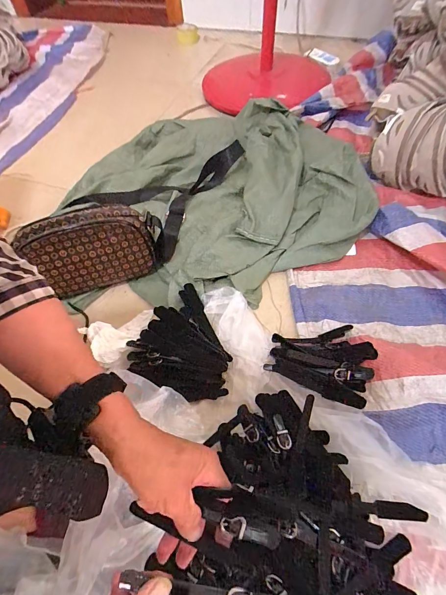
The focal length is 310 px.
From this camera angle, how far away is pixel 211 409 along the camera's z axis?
0.450 metres

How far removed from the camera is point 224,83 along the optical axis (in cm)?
110.2

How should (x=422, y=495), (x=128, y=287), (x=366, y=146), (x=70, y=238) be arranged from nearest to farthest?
1. (x=422, y=495)
2. (x=70, y=238)
3. (x=128, y=287)
4. (x=366, y=146)

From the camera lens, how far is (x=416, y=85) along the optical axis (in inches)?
24.55

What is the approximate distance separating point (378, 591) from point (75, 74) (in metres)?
1.726

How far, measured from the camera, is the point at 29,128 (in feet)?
3.343

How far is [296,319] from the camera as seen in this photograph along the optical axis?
20.76 inches

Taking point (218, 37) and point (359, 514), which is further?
point (218, 37)

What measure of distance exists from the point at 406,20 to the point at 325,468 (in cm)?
108.1

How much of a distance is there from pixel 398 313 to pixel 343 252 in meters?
0.148

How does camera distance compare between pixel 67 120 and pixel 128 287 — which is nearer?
pixel 128 287

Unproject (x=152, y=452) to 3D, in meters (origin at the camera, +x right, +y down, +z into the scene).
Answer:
(-0.057, 0.126, 0.249)

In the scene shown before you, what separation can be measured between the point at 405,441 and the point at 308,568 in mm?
217

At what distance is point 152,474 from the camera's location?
23.9 centimetres

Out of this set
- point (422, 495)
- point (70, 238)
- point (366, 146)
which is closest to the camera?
point (422, 495)

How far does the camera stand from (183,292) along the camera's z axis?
544 mm

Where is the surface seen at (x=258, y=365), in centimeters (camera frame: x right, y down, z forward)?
(5.3, 10.2, 46.0)

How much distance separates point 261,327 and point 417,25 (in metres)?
0.913

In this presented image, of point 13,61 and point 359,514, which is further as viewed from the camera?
point 13,61

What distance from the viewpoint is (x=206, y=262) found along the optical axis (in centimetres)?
59.1

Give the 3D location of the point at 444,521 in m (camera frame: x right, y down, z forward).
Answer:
(0.233, 0.235, 0.323)

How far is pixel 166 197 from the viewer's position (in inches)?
26.95

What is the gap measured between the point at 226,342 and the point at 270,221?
320mm
